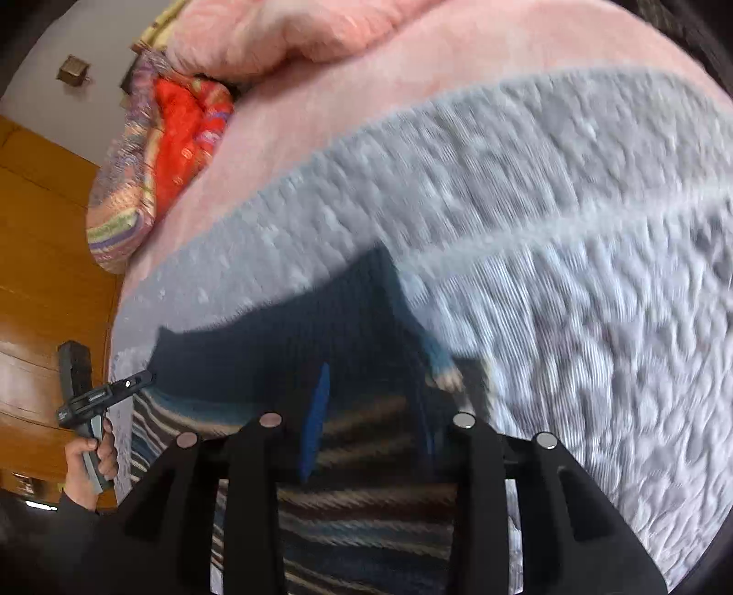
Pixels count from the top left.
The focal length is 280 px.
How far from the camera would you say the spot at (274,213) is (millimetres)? about 256 mm
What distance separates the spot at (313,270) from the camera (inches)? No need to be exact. about 8 in
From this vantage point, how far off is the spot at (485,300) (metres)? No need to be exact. about 0.14 m
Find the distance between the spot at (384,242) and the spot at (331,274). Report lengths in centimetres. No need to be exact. about 4 cm
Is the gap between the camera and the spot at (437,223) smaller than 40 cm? yes
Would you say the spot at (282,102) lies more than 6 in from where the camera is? yes
